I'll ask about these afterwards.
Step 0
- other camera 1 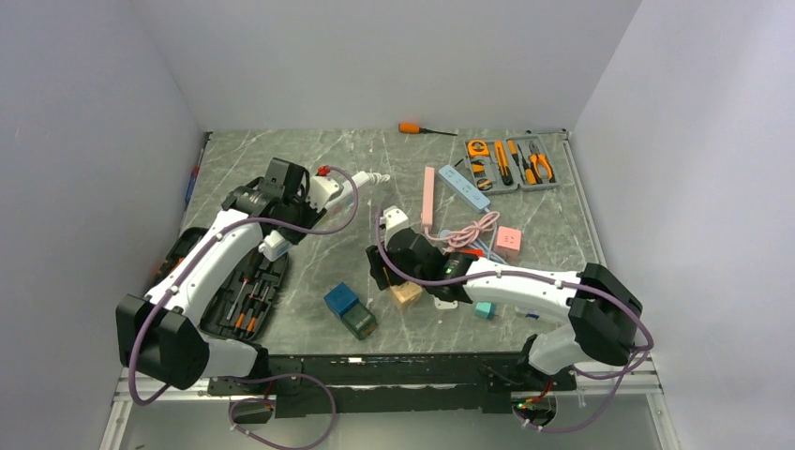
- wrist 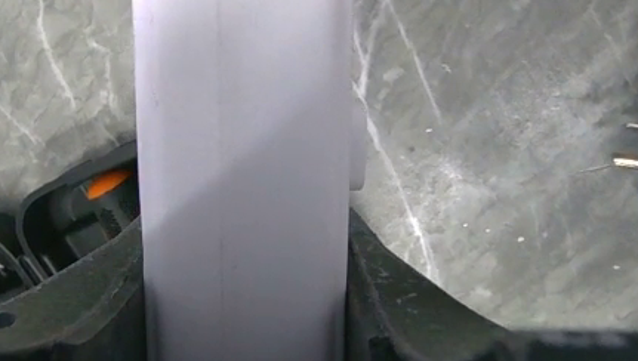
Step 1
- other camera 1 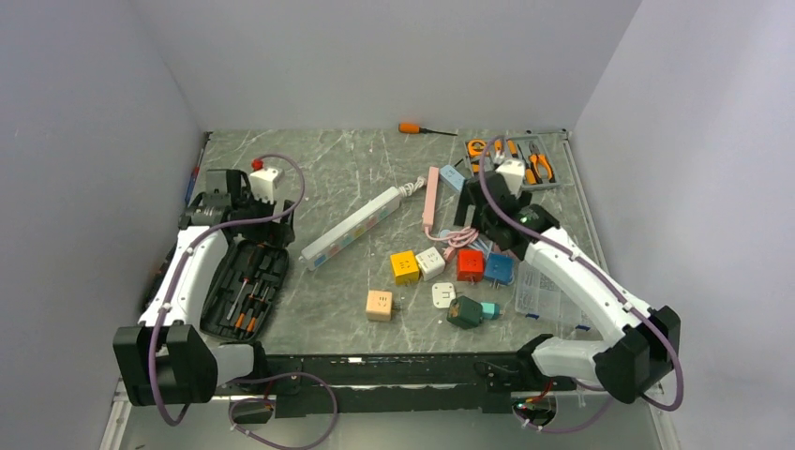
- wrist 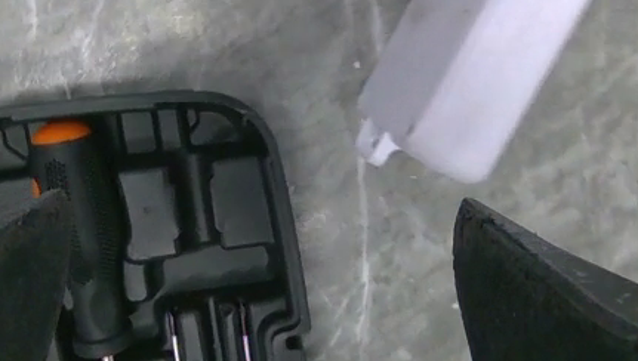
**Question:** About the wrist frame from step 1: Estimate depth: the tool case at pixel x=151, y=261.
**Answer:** 26.5 cm.

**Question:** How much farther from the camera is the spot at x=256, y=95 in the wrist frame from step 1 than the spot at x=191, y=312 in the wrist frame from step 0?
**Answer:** 18.5 cm.

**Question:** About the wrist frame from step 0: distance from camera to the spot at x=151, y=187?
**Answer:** 8.4 cm.

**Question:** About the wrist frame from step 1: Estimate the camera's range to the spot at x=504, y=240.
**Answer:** 11.6 cm.

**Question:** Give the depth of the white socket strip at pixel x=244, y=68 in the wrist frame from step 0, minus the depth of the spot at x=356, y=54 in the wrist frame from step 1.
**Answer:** -19.6 cm.

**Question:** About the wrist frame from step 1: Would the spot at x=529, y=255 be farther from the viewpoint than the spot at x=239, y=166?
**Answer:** No.

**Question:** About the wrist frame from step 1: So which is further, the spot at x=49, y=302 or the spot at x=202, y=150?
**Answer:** The spot at x=202, y=150.

